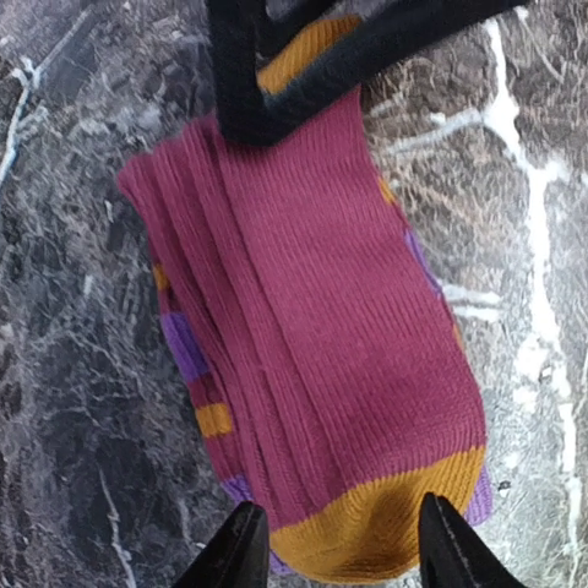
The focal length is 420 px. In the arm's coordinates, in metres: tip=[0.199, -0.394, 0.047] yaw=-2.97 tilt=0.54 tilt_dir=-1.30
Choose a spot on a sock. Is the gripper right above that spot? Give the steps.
Sock: pixel (297, 495)
Where the gripper would land: (346, 499)
Error right in the image ≈ -0.014 m
Error up in the image ≈ -0.001 m
Image right, in the arm's axes = (cos(yaw), sin(yaw)) = (cos(-2.97), sin(-2.97)) = (-0.985, -0.171)
Image up, in the arm's axes = (-sin(yaw), cos(yaw)) = (0.171, -0.985)
Move = error right * image right + error up * image up = -0.014 * (-0.985, -0.171) + (-0.001) * (0.171, -0.985) = (0.014, 0.003) m
New position = tip + move = (0.199, -0.394) + (0.014, 0.003) = (0.213, -0.391) m
Distance to move = sqrt(0.014^2 + 0.003^2) = 0.014 m
Lined up (within 0.02 m)? 0.014 < 0.02, so yes
